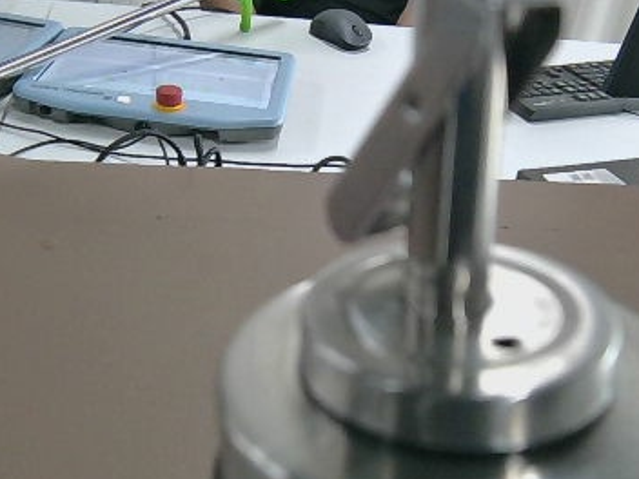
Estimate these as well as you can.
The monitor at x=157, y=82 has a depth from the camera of 99 cm.
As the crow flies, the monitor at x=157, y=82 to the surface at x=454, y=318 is 86 cm.
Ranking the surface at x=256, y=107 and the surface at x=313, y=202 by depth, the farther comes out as the surface at x=256, y=107.
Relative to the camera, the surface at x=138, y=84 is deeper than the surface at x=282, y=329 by 79 cm.
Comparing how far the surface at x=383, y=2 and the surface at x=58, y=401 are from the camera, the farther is the surface at x=383, y=2.
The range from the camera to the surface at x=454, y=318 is 17 cm.
